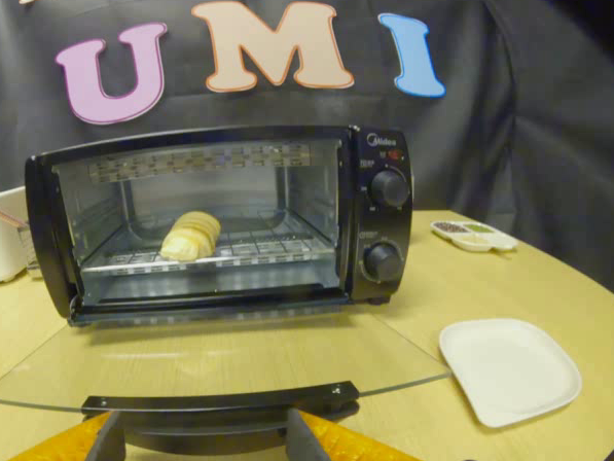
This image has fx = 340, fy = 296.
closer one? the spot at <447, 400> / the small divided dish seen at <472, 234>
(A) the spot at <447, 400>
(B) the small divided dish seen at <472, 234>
A
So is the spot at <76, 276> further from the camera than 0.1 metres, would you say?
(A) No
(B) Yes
B
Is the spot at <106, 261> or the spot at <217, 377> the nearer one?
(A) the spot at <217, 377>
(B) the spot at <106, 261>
A
